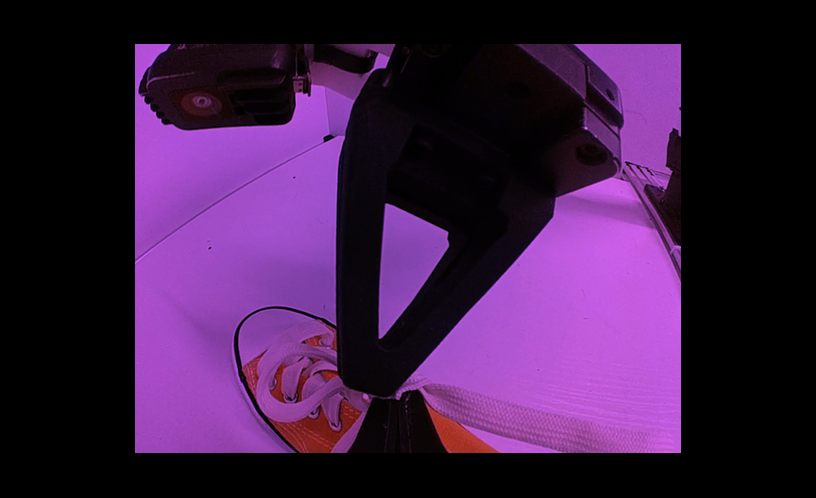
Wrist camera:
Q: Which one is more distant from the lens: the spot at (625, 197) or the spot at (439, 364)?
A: spot at (625, 197)
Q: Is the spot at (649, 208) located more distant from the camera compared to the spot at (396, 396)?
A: yes
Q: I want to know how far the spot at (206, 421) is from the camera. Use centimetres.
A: 15.3
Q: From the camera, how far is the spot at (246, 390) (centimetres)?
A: 14.7
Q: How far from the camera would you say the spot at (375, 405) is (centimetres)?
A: 7.4
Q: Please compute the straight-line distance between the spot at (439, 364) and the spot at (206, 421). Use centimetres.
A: 18.3
